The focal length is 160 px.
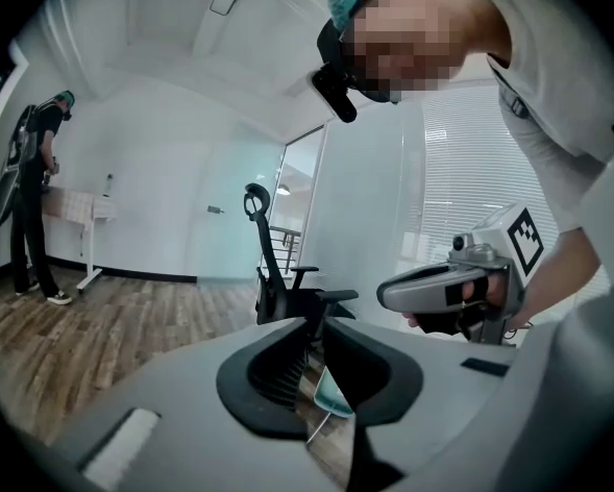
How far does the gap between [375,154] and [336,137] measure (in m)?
0.63

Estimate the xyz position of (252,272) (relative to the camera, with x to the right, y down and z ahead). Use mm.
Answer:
(-868, 429, 2432)

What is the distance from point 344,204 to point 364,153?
0.53 metres

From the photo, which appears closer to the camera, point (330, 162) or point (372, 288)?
point (372, 288)

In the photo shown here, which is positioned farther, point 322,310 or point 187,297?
point 187,297

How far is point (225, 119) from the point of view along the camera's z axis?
68.45 inches

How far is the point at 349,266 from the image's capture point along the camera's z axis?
1.29 meters

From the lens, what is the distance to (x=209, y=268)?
6.637 feet

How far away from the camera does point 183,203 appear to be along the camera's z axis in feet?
5.51

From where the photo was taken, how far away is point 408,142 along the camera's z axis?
97.5 cm

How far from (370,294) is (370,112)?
1.74 metres

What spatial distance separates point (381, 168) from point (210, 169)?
6.761 ft

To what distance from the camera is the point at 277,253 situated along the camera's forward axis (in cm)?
301.0

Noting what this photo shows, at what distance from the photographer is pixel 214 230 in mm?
1982

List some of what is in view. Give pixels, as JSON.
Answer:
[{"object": "dustpan", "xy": [334, 394]}, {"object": "standing person", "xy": [34, 206]}]

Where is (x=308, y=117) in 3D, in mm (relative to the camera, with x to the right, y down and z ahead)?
(8, -1959, 1977)

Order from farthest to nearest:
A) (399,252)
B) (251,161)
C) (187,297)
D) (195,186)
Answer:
(251,161) > (195,186) > (187,297) > (399,252)

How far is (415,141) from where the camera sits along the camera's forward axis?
3.055 feet
